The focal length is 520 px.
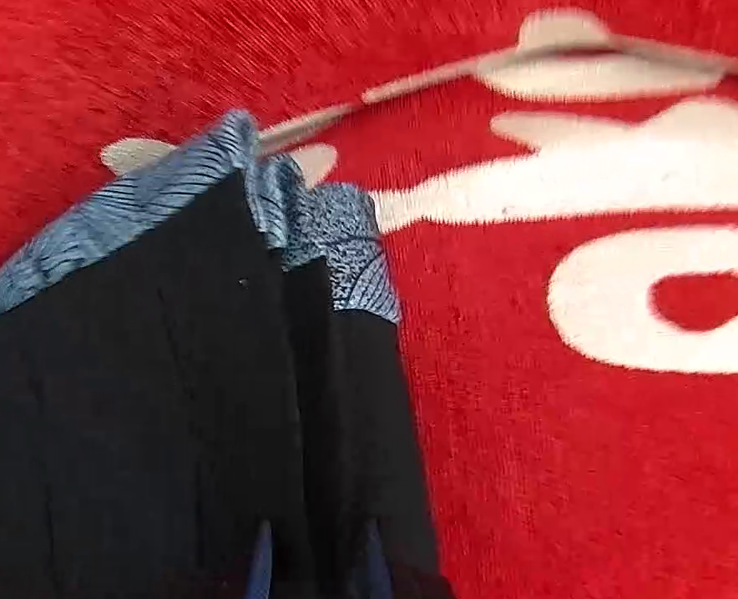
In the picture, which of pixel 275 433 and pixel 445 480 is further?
pixel 445 480

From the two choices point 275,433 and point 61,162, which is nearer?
point 275,433

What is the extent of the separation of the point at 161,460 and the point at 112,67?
0.17m

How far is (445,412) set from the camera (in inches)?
7.68

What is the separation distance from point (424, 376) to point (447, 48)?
14.5cm

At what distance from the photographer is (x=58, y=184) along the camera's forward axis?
24.5cm

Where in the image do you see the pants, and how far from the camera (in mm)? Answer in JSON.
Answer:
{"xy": [128, 435], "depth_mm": 142}

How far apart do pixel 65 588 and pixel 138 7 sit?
21.7 cm

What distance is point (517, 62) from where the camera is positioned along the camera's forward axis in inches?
9.11

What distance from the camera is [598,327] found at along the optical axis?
0.19m

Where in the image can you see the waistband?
[159,211]

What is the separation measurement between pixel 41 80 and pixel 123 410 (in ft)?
0.52

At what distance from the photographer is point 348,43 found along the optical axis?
0.647ft

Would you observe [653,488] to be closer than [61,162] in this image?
Yes

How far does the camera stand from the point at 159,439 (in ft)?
0.46

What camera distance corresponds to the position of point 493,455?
0.18 metres

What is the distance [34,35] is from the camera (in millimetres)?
159

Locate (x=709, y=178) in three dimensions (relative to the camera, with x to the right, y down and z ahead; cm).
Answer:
(15.6, -6.4, 19.3)

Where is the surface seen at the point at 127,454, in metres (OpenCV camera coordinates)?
(-0.075, 0.046, 0.140)
